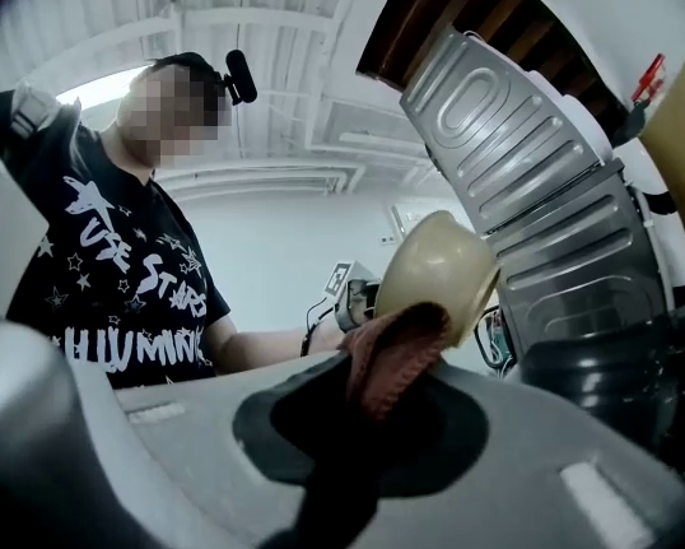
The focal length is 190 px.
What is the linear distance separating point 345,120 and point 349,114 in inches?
3.17

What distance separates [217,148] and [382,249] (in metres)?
2.180

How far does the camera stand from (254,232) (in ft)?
6.285

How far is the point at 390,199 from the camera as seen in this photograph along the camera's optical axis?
2.582 metres

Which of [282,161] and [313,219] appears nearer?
[282,161]

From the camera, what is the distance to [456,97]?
494 mm

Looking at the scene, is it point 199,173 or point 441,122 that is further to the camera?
point 199,173

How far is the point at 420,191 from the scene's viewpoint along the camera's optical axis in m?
2.791

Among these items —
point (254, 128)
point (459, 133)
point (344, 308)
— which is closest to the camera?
point (344, 308)

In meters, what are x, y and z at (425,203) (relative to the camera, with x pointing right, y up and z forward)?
(1.312, 1.123, 2.737)

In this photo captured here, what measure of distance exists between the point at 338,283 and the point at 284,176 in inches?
78.46

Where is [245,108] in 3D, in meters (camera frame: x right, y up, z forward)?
(-0.924, 1.467, 1.303)

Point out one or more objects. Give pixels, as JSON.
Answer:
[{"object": "reddish cloth", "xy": [388, 349]}]

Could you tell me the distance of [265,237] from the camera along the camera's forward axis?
6.349ft

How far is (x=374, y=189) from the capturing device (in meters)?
2.563

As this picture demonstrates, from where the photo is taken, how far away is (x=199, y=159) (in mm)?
1606

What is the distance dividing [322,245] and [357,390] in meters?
2.050

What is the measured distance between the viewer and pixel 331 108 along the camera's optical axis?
140.3 cm
